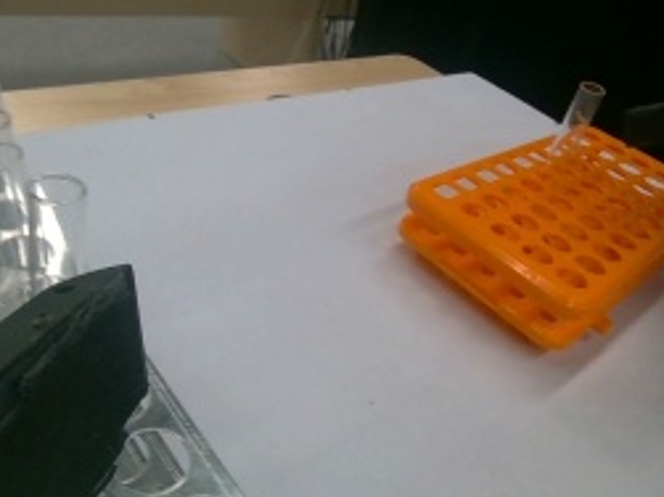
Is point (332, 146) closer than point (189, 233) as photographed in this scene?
No

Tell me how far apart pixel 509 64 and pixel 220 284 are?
1.195 meters

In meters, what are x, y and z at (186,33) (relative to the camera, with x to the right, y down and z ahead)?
(-0.573, -0.855, 2.353)

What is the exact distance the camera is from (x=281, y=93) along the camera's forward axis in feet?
1.873

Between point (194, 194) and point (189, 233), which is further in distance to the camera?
point (194, 194)

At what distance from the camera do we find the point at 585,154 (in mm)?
431

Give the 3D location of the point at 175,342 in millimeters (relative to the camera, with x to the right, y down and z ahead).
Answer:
(-73, 45, 275)

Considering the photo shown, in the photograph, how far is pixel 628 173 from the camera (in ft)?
1.370

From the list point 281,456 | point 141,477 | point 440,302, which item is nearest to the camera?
point 141,477

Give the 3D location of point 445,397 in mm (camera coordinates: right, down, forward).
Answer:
(57, 75, 281)

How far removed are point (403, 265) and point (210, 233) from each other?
11.9 cm

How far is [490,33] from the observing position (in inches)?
53.14

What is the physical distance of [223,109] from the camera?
473 millimetres

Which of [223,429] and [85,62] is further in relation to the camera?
[85,62]

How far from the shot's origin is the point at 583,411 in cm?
29.0

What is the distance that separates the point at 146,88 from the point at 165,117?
0.099m

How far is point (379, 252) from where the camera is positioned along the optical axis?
1.195 ft

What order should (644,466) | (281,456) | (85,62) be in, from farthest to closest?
(85,62)
(644,466)
(281,456)

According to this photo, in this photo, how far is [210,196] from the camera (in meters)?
0.374

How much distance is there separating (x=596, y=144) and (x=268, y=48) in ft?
5.771

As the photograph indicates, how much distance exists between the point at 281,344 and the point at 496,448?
0.375 ft

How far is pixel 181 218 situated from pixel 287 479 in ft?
0.590

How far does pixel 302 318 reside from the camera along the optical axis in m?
0.305
